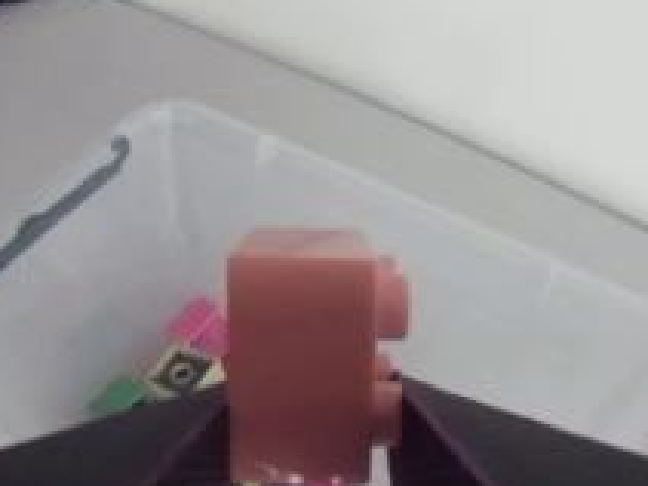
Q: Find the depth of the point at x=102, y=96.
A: 64.8cm
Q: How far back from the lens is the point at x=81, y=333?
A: 34.8cm
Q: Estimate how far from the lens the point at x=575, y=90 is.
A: 50.3cm
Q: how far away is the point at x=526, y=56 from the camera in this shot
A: 51.2cm
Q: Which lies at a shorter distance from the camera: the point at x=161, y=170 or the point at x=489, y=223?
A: the point at x=161, y=170
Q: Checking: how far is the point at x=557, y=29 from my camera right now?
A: 48.1cm
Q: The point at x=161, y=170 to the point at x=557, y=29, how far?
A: 31.3cm
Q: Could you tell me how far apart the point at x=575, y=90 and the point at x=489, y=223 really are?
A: 12.2cm
